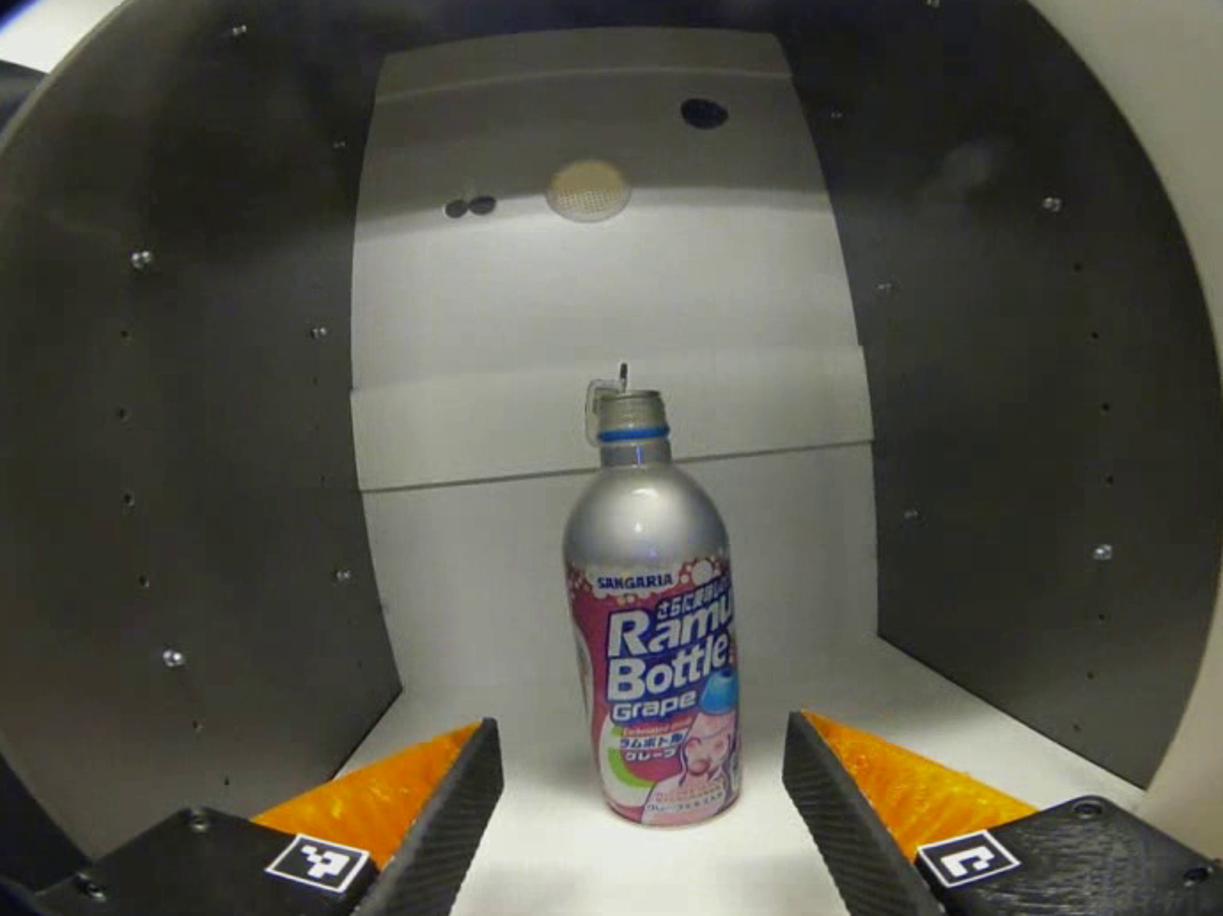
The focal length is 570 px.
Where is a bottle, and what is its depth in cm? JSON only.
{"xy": [647, 541], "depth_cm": 18.8}
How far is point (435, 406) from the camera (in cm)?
36.0
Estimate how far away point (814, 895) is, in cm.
14.0
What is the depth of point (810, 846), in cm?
17.1
